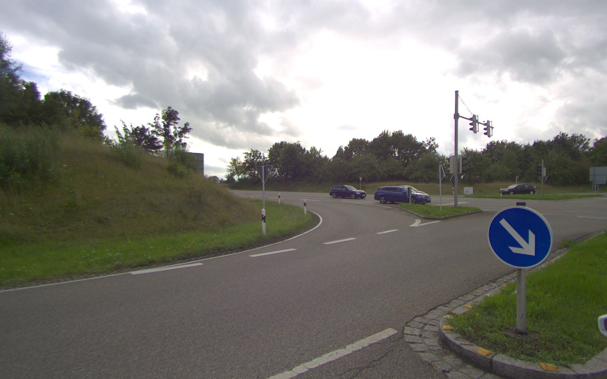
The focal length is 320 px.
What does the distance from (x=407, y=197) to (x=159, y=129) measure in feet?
81.2

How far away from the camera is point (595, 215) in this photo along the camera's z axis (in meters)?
16.8

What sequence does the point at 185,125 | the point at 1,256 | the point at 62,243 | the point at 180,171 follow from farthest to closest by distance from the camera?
the point at 185,125
the point at 180,171
the point at 62,243
the point at 1,256

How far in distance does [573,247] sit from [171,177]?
665 inches

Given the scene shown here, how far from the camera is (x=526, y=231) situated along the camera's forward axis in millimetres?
3139

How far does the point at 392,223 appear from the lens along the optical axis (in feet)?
48.0

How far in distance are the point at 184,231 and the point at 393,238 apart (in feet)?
25.5

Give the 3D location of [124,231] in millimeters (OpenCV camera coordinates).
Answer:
(-6111, 1368, 10914)

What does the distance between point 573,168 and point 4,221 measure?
7405 centimetres

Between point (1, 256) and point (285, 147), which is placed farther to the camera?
point (285, 147)

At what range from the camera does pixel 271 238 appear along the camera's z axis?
11.2 metres

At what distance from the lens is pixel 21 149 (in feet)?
37.9

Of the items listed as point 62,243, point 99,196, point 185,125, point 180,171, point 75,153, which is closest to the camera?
point 62,243

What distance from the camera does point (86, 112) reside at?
40.5 meters

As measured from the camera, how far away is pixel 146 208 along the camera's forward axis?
513 inches

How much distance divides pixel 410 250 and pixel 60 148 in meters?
15.8

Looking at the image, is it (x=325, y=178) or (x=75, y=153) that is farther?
(x=325, y=178)

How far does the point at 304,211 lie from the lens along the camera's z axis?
19.6 metres

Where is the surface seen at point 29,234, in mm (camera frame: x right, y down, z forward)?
(-7844, 1248, 9149)

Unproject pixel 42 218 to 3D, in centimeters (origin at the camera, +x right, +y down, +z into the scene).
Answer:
(-820, 89, 1005)

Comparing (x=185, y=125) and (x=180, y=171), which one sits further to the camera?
(x=185, y=125)

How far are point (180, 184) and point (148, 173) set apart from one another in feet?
5.40

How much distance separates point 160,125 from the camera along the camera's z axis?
31214 millimetres
